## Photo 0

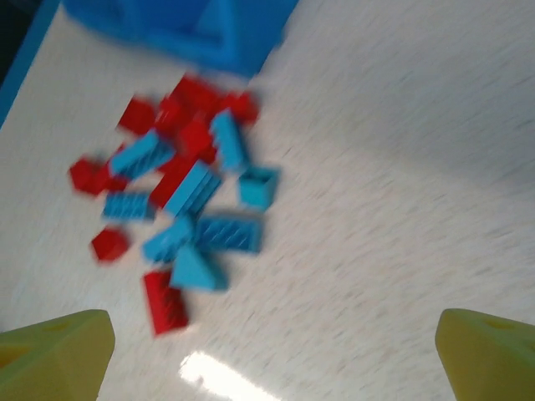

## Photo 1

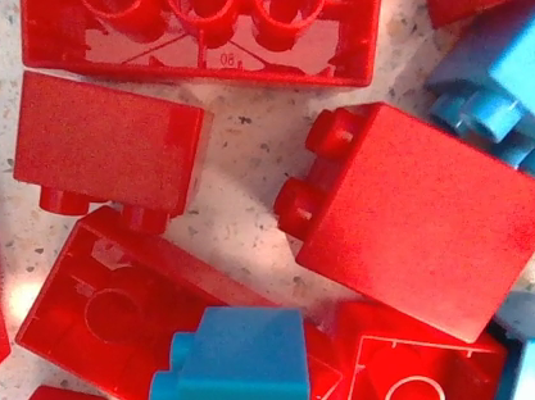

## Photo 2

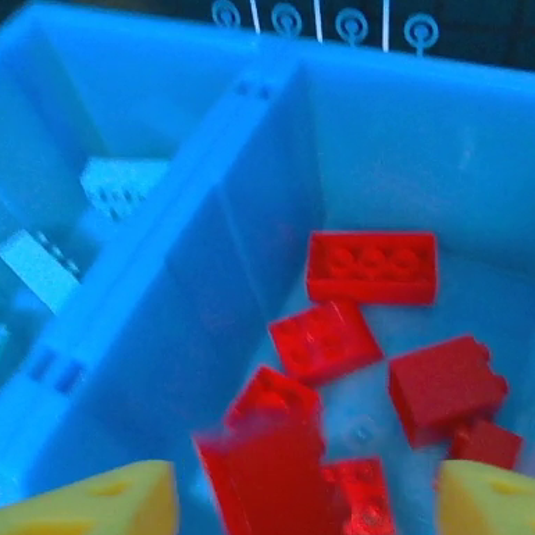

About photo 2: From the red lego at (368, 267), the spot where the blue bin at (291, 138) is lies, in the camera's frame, 39 millimetres to the left, 56 millimetres up and 33 millimetres back.
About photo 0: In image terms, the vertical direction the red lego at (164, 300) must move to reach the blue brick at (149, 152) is up.
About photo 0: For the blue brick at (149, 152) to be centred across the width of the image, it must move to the right.
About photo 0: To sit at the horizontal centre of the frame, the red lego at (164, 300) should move right.
